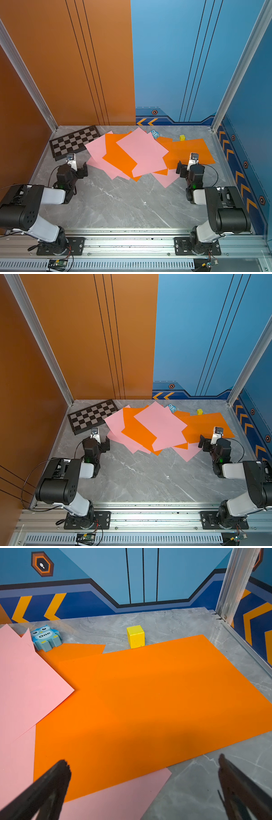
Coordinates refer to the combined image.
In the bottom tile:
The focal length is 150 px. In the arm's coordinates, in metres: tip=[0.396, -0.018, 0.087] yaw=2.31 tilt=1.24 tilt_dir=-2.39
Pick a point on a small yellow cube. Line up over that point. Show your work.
Small yellow cube: pixel (135, 635)
Where the gripper would land: (146, 795)
Error right in the picture: about -0.019 m
Error up in the picture: about 0.234 m
Picture right, in the arm's axes = (cos(yaw), sin(yaw)) = (cos(2.31), sin(2.31)) = (-0.674, 0.739)
Picture up, in the arm's axes = (-sin(yaw), cos(yaw)) = (-0.739, -0.674)
Move = error right * picture right + error up * picture up = -0.019 * (-0.674, 0.739) + 0.234 * (-0.739, -0.674) = (-0.160, -0.172) m
Goal = tip + move = (0.396, -0.018) + (-0.160, -0.172) = (0.236, -0.190) m
Distance to move = sqrt((-0.160)^2 + (-0.172)^2) = 0.235 m
Lined up already (within 0.02 m)? 0.235 >= 0.02, so no
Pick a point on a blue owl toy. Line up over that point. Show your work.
Blue owl toy: pixel (45, 637)
Where the gripper would land: (146, 795)
Error right in the picture: about -0.206 m
Error up in the picture: about 0.247 m
Picture right, in the arm's axes = (cos(yaw), sin(yaw)) = (cos(2.31), sin(2.31)) = (-0.674, 0.739)
Picture up, in the arm's axes = (-sin(yaw), cos(yaw)) = (-0.739, -0.674)
Move = error right * picture right + error up * picture up = -0.206 * (-0.674, 0.739) + 0.247 * (-0.739, -0.674) = (-0.044, -0.319) m
Goal = tip + move = (0.396, -0.018) + (-0.044, -0.319) = (0.352, -0.337) m
Distance to move = sqrt((-0.044)^2 + (-0.319)^2) = 0.322 m
Lined up already (within 0.02 m)? 0.322 >= 0.02, so no
